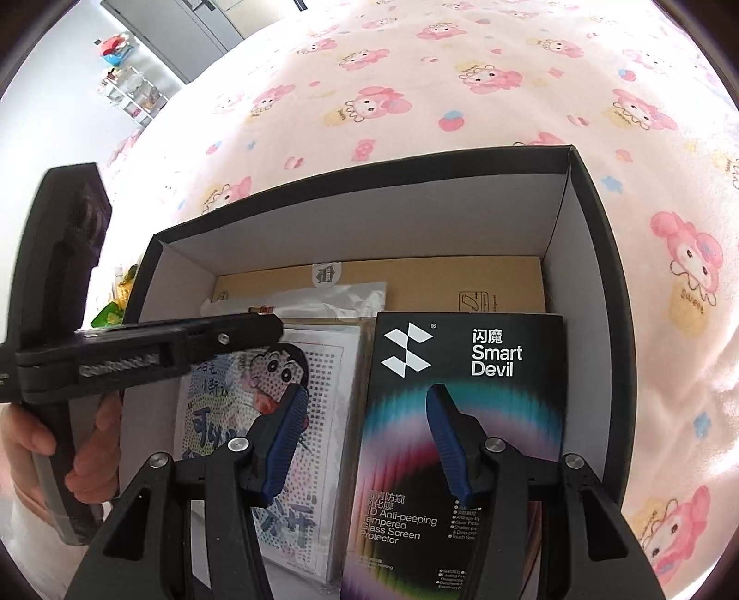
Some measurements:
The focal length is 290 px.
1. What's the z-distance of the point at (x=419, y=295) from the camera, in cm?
17.1 centimeters
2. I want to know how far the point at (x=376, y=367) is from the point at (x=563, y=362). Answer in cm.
9.7 centimeters
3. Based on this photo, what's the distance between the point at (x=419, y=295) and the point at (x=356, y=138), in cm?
19.0 centimeters
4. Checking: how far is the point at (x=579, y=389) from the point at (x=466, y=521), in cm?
8.2 centimeters
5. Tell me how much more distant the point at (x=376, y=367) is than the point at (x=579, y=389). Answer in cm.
5.1 centimeters
